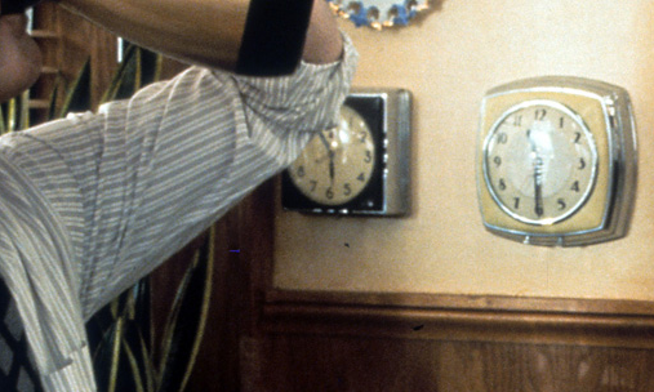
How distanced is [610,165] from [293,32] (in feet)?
4.02

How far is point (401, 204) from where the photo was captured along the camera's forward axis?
3067 millimetres

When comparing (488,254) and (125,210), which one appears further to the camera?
(488,254)

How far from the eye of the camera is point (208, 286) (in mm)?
2936

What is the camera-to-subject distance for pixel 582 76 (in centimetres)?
291

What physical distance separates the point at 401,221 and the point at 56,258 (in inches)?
46.9

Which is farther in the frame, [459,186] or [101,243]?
[459,186]

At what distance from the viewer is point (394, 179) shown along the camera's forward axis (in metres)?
3.06

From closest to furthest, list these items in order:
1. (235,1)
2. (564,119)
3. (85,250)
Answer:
1. (235,1)
2. (85,250)
3. (564,119)

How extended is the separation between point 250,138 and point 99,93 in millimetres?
1183

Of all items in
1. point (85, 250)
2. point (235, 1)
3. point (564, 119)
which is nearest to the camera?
point (235, 1)

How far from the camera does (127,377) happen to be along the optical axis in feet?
9.57

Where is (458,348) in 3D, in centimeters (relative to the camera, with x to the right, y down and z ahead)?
(25, 29, 303)

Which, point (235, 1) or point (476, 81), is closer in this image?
point (235, 1)

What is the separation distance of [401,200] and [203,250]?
0.40m

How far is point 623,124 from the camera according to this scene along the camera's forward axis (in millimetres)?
2852

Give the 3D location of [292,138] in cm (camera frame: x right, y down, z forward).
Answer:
(-5, -8, 217)

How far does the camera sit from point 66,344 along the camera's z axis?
1900 millimetres

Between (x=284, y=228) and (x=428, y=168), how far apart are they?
1.09 feet

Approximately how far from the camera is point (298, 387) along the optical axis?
3.19m

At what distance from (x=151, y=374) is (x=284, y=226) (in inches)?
17.2

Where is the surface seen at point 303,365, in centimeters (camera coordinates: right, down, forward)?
(-5, 34, 317)

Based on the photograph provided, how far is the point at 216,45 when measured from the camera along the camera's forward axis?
1738 mm
